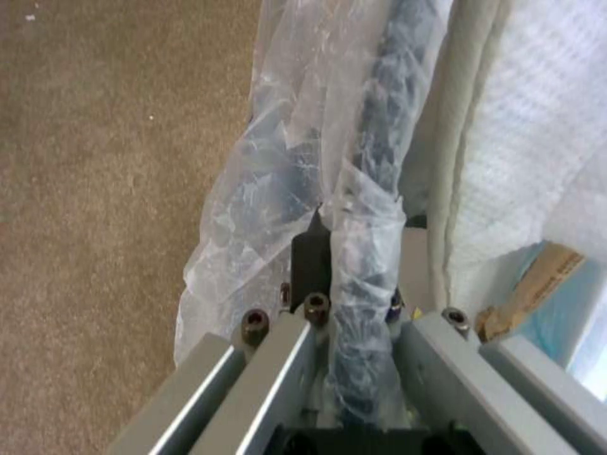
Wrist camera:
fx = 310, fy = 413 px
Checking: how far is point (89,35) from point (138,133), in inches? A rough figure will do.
In the real scene, point (89,35) and point (138,133) are separated by 6 inches, point to point.
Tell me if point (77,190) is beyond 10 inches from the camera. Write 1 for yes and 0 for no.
1
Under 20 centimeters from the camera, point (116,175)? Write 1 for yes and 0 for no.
0
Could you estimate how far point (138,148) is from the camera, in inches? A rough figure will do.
The depth of point (138,148) is 17 inches.
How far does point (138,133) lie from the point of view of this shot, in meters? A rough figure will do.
In this image, the depth of point (138,133) is roughly 0.43 meters.
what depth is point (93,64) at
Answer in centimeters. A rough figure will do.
From where the picture was taken, point (93,64) is about 46 centimeters away.
